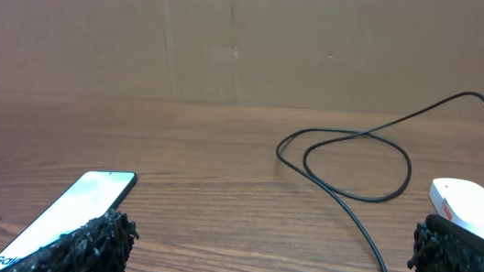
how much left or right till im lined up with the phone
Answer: 229 mm to the left
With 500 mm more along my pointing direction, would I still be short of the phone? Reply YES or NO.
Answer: NO
